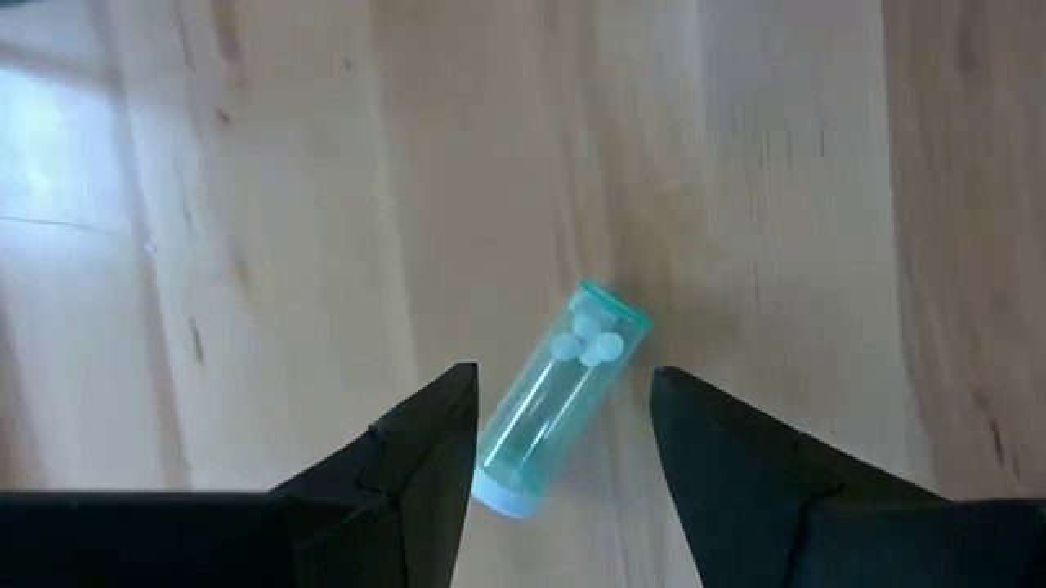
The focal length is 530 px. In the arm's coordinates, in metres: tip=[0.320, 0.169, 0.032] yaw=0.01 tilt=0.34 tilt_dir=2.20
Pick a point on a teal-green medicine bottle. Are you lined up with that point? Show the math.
Teal-green medicine bottle: pixel (597, 332)
Spot straight below the gripper: (589, 361)
Gap right in the image: about 0.002 m
Gap up in the image: about 0.008 m
Image right, in the arm's axes = (cos(yaw), sin(yaw)) = (cos(0.01), sin(0.01)) = (1.000, 0.010)
Image up, in the arm's axes = (-sin(yaw), cos(yaw)) = (-0.010, 1.000)
Move = gap right * image right + gap up * image up = 0.002 * (1.000, 0.010) + 0.008 * (-0.010, 1.000) = (0.002, 0.008) m
New position = tip + move = (0.320, 0.169) + (0.002, 0.008) = (0.322, 0.177) m
Distance to move = sqrt(0.002^2 + 0.008^2) = 0.008 m
Lined up (within 0.02 m)? 0.008 < 0.02, so yes
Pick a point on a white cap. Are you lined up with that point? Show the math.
White cap: pixel (514, 503)
Spot straight below the gripper: (589, 361)
Gap right in the image: about -0.020 m
Gap up in the image: about -0.039 m
Image right, in the arm's axes = (cos(yaw), sin(yaw)) = (cos(0.01), sin(0.01)) = (1.000, 0.010)
Image up, in the arm's axes = (-sin(yaw), cos(yaw)) = (-0.010, 1.000)
Move = gap right * image right + gap up * image up = -0.020 * (1.000, 0.010) + (-0.039) * (-0.010, 1.000) = (-0.020, -0.039) m
New position = tip + move = (0.320, 0.169) + (-0.020, -0.039) = (0.300, 0.130) m
Distance to move = sqrt((-0.020)^2 + (-0.039)^2) = 0.044 m
Lined up (within 0.02 m)? 0.044 >= 0.02, so no
